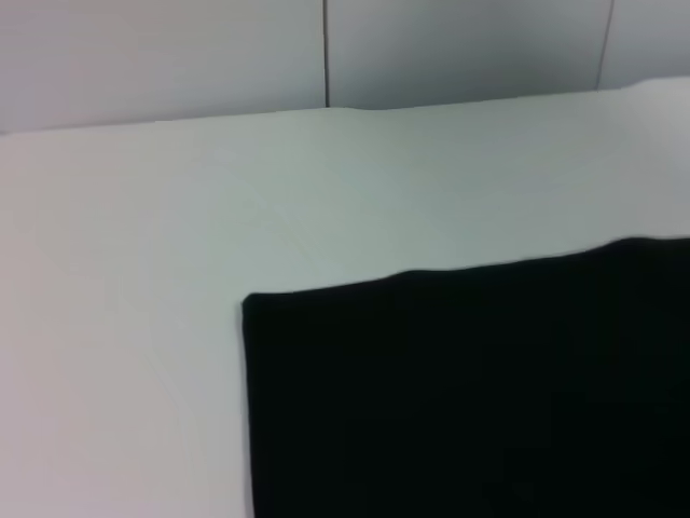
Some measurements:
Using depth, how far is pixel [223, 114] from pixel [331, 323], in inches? around 17.4 inches
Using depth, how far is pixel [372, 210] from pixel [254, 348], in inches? around 7.5 inches
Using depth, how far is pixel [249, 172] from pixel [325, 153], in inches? around 3.2 inches
